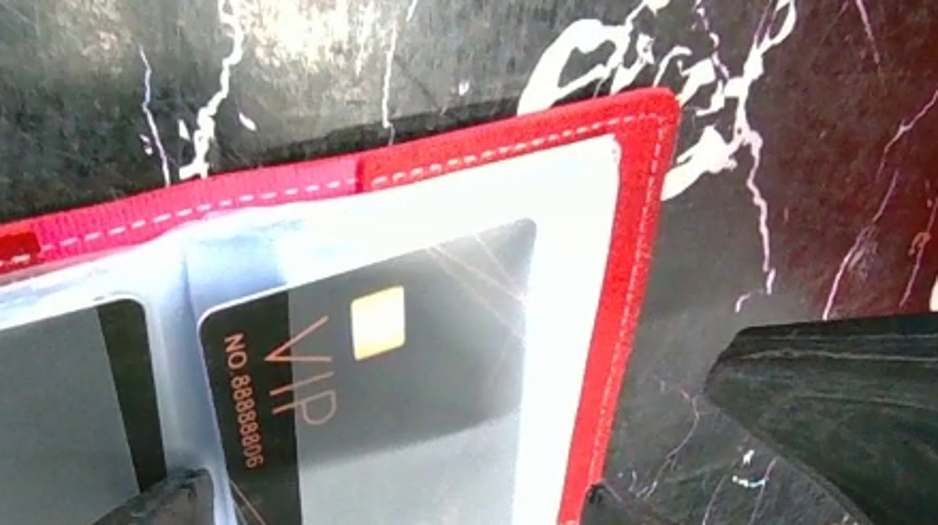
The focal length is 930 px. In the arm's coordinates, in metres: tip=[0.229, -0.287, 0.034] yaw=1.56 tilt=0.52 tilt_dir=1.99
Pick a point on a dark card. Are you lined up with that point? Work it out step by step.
Dark card: at (364, 361)
Where the gripper would land: (354, 444)
Offset right in the picture ≈ 0.003 m
Offset up in the picture ≈ 0.016 m
Picture right, in the arm's axes = (cos(yaw), sin(yaw)) = (cos(1.56), sin(1.56)) = (0.011, 1.000)
Picture up, in the arm's axes = (-sin(yaw), cos(yaw)) = (-1.000, 0.011)
Move = offset right × picture right + offset up × picture up = 0.003 × (0.011, 1.000) + 0.016 × (-1.000, 0.011) = (-0.016, 0.003) m
New position = tip + move = (0.229, -0.287) + (-0.016, 0.003) = (0.213, -0.284) m
Distance to move = √((-0.016)² + 0.003²) = 0.016 m
Lined up (within 0.02 m)? 0.016 < 0.02, so yes
